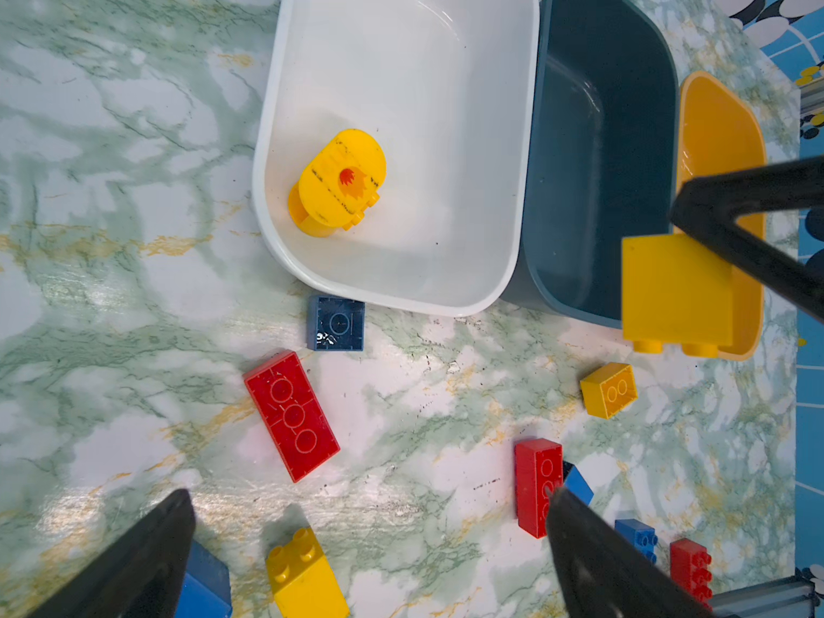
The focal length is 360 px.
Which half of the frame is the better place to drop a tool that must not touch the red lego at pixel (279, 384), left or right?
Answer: right
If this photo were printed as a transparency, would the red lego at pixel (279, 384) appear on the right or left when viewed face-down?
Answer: right
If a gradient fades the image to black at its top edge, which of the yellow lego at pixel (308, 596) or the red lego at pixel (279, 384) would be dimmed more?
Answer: the red lego
